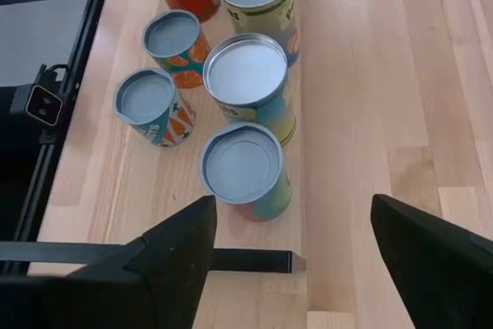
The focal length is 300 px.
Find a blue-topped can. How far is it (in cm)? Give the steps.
Pixel: (244, 177)
Edge pixels: (204, 184), (283, 163)
Apparent span = sqrt((283 - 204)^2 + (184 - 163)^2) = 82 px
True span ≈ 6.1 cm
Depth = focal length * true span / apparent span = 300 * 6.1 / 82 = 22.3 cm
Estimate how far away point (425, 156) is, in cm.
33.8
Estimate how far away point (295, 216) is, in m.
0.29
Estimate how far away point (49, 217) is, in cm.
38.0
